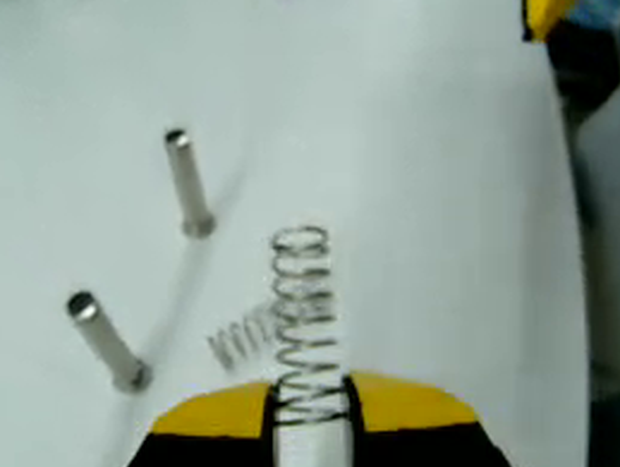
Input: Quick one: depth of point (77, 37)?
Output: 39.0 cm
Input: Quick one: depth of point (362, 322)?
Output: 22.0 cm
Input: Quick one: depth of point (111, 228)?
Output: 25.4 cm
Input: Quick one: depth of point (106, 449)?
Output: 18.2 cm
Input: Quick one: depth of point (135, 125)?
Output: 30.8 cm
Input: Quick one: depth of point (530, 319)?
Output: 21.5 cm
